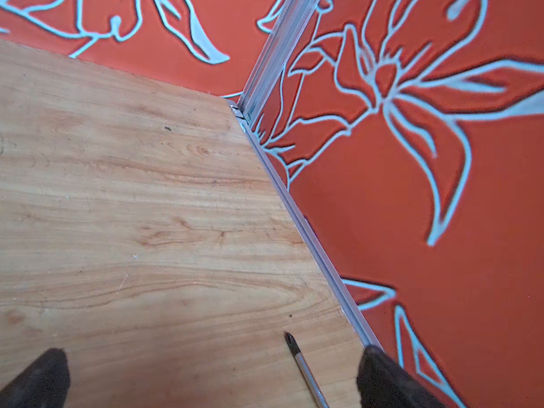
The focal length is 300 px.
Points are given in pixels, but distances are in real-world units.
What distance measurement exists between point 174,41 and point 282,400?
0.481m

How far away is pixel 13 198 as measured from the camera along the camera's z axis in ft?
0.640

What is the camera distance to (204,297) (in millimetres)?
235

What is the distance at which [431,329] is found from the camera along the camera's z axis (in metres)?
0.334

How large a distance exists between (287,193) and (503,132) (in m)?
0.252

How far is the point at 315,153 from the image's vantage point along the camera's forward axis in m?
0.454

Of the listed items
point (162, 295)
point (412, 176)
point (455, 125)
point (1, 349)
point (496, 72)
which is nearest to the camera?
point (1, 349)

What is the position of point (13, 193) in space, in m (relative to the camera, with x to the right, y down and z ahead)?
(-0.199, -0.007, 0.197)

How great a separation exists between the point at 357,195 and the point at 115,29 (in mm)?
412

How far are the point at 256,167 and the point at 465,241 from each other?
236 millimetres

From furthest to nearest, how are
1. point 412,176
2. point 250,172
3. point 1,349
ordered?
point 250,172, point 412,176, point 1,349

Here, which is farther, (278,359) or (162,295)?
(278,359)

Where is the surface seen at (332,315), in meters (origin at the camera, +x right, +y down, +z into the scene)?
(0.053, 0.097, 0.303)

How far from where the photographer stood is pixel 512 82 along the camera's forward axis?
0.962ft

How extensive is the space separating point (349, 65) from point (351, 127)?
7.7 centimetres

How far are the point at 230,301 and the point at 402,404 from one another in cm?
17.8

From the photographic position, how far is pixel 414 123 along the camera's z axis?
35.3cm

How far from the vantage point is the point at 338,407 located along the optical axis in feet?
0.779

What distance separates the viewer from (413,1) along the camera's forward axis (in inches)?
14.05

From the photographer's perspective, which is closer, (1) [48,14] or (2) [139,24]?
(1) [48,14]

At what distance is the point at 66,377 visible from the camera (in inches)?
3.46

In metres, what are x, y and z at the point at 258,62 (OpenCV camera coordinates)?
(-0.029, -0.247, 0.559)

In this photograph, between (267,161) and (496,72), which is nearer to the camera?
(496,72)
